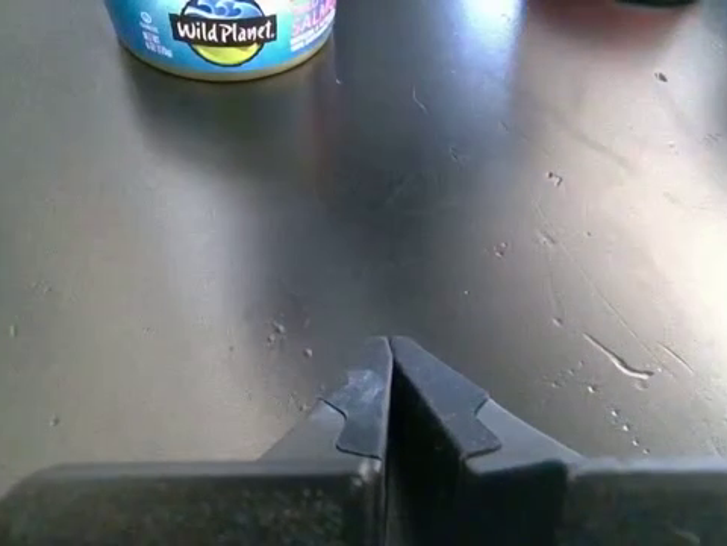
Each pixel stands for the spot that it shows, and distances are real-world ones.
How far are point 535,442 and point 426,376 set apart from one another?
0.024 meters

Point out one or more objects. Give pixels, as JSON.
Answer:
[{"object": "gold-lidded blue tin", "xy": [223, 31]}]

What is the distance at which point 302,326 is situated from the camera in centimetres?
10.9

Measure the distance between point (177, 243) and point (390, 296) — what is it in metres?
0.053

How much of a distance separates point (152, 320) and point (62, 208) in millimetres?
42

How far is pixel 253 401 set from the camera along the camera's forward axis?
0.099m

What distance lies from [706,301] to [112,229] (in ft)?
0.483

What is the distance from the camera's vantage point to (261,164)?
0.444 feet

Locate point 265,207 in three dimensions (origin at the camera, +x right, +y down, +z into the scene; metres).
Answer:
(-0.025, -0.017, 0.127)

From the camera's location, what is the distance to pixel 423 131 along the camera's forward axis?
14.9 centimetres

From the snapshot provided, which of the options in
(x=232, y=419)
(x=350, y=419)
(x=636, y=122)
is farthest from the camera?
(x=636, y=122)

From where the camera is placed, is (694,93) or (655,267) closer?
(655,267)

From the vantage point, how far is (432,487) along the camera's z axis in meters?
0.071

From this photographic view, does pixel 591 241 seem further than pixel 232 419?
Yes

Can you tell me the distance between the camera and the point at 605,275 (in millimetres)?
124

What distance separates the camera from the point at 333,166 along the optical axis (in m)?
0.137

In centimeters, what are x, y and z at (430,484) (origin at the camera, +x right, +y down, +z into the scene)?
(1.0, 3.1, 7.2)

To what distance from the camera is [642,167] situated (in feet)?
0.489
